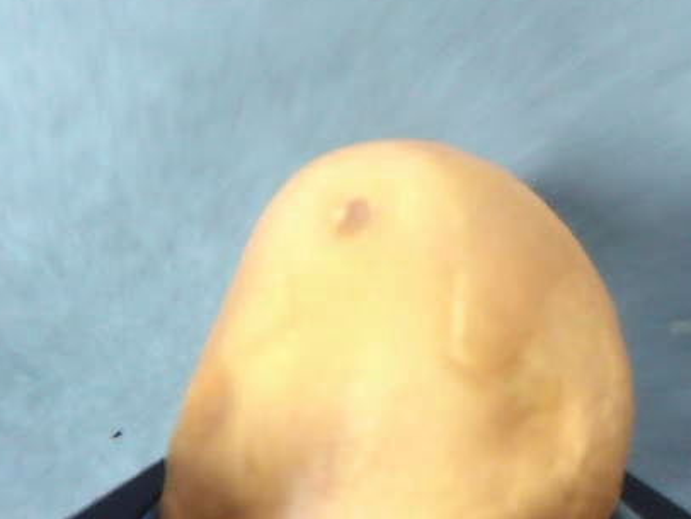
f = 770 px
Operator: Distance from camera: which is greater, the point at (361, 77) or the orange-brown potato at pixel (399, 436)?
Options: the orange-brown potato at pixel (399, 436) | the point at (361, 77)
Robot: the point at (361, 77)
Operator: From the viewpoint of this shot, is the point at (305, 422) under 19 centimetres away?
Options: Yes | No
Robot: Yes
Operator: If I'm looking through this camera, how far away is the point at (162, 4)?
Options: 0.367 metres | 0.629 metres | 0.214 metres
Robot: 0.214 metres
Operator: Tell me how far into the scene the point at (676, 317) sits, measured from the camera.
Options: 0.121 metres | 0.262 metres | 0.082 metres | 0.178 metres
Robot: 0.178 metres
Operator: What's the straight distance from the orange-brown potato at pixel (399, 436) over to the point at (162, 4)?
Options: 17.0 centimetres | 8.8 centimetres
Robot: 17.0 centimetres
